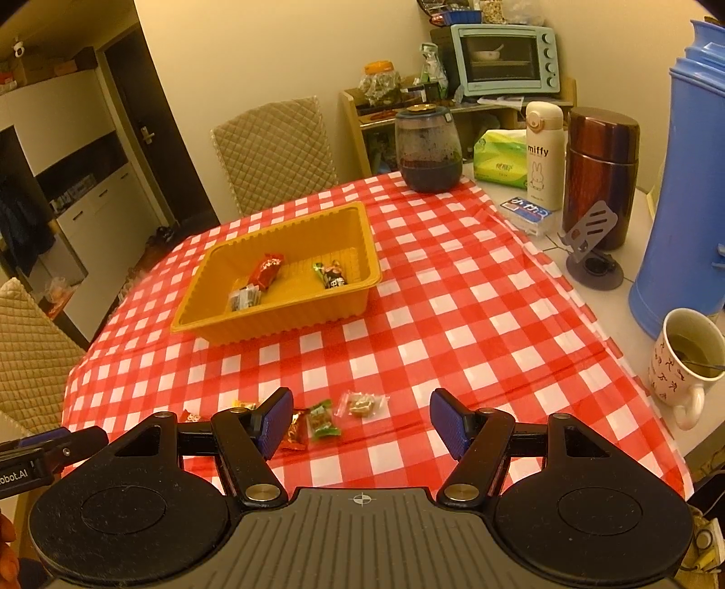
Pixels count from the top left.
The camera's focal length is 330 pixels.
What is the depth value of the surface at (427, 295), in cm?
41.6 centimetres.
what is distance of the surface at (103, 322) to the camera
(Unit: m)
1.915 metres.
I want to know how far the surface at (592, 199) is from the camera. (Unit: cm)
37.2 centimetres.
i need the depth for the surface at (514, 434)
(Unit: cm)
8.2 centimetres.
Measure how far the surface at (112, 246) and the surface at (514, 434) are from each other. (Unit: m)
2.912 metres.
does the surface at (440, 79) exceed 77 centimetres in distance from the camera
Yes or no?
Yes.
